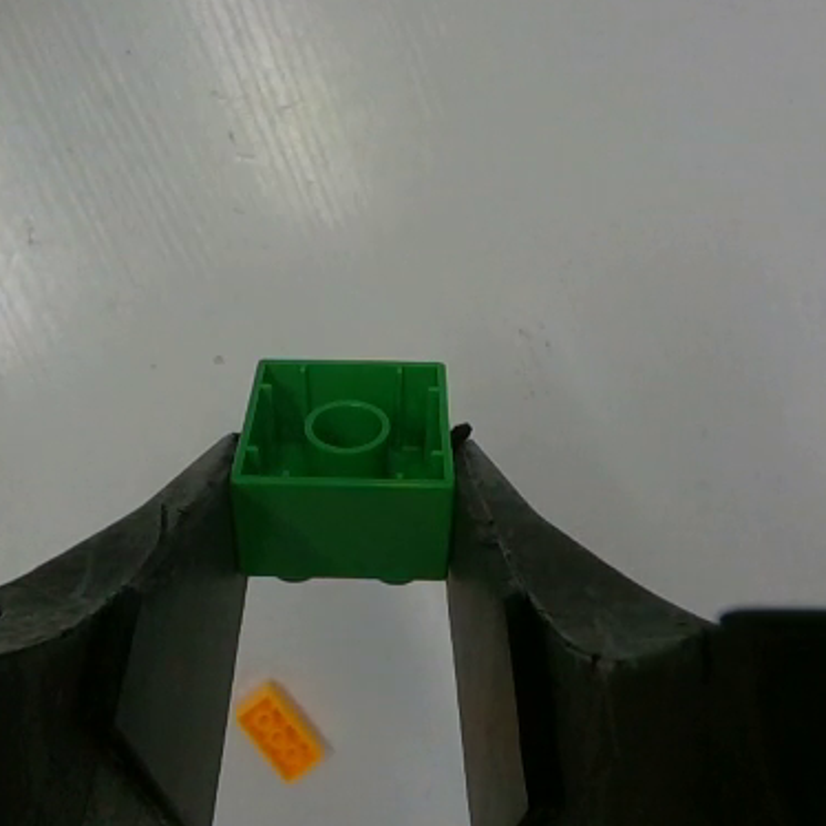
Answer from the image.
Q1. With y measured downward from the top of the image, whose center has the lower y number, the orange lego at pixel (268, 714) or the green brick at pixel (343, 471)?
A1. the green brick

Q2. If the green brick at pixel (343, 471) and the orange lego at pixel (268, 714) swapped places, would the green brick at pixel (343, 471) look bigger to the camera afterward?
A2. no

